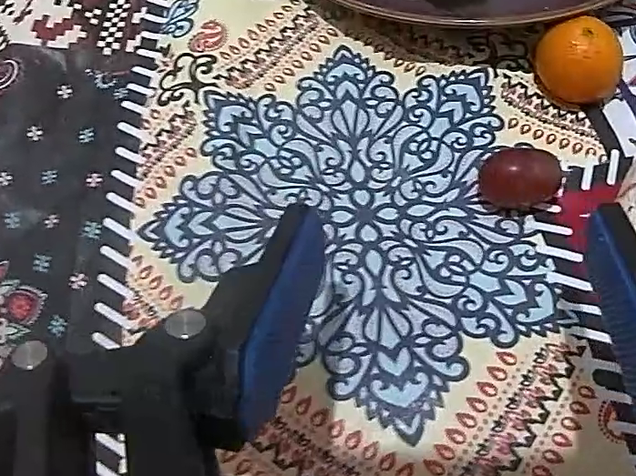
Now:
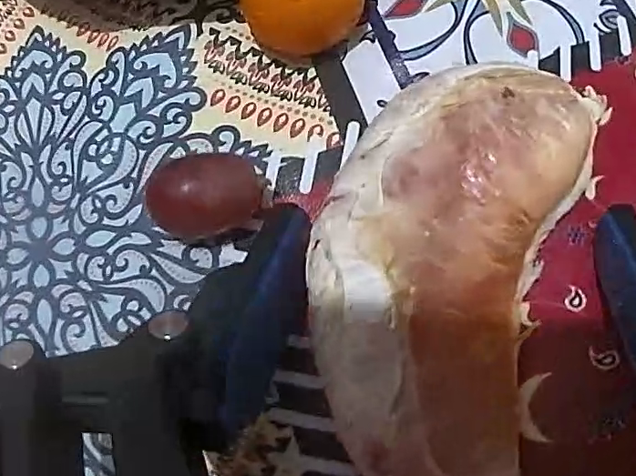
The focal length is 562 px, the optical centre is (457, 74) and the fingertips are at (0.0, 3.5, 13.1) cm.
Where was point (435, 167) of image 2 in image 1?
out of view
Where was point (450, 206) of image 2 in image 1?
out of view
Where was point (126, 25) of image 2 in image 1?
[431, 60]
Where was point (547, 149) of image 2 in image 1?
out of view
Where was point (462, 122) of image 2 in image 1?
out of view
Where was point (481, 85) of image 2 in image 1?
out of view
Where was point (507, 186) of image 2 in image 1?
out of view
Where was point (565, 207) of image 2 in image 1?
out of view
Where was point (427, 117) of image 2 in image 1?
out of view
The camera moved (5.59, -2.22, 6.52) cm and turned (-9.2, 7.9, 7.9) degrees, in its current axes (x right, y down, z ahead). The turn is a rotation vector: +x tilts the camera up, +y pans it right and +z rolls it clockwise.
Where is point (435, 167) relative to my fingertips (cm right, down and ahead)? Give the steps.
In image 1: out of view, so can't triangulate
Depth ≈ 11.1 cm
Right of the camera = (x − centre x) × depth / focal length = (435 − 457) × 11.1 / 562 = -0.4 cm
Down from the camera = (y − centre y) × depth / focal length = (167 − 74) × 11.1 / 562 = 1.8 cm
From the fingertips = (right, down, depth) − fingertips = (-0.4, 1.8, 11.1) − (0.0, 3.5, 13.1) = (-0.4, -1.7, -2.0) cm
If I closed now, would that point be between the fingertips? no
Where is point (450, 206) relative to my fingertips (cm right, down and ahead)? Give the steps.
In image 1: out of view, so can't triangulate
Depth ≈ 10.8 cm
Right of the camera = (x − centre x) × depth / focal length = (450 − 457) × 10.8 / 562 = -0.1 cm
Down from the camera = (y − centre y) × depth / focal length = (206 − 74) × 10.8 / 562 = 2.5 cm
From the fingertips = (right, down, depth) − fingertips = (-0.1, 2.5, 10.8) − (0.0, 3.5, 13.1) = (-0.1, -1.0, -2.3) cm
If I closed now, would that point be between the fingertips? maybe
